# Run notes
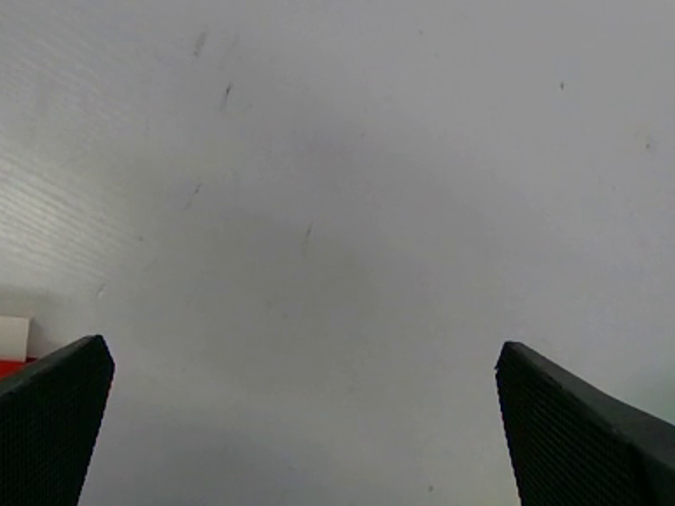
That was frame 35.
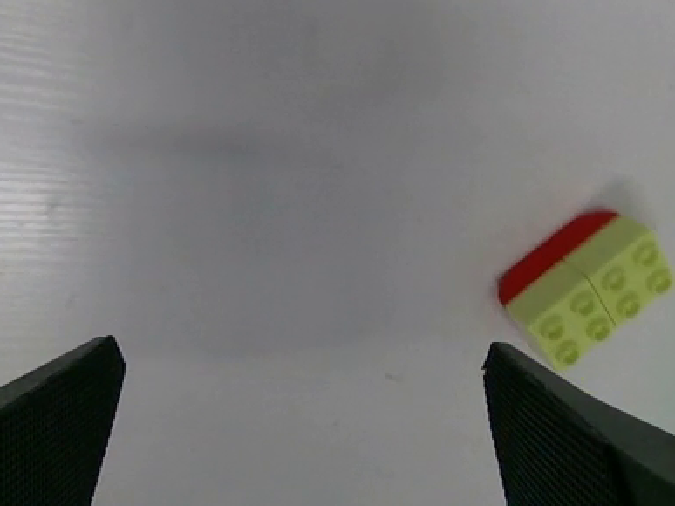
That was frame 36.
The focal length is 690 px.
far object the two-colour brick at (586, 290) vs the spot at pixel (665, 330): The spot at pixel (665, 330)
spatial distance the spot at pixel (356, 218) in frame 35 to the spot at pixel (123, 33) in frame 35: 15.6 cm
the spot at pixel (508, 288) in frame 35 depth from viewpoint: 42.2 cm
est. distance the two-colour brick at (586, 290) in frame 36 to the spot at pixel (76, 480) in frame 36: 21.4 cm
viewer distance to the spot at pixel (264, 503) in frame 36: 31.9 cm
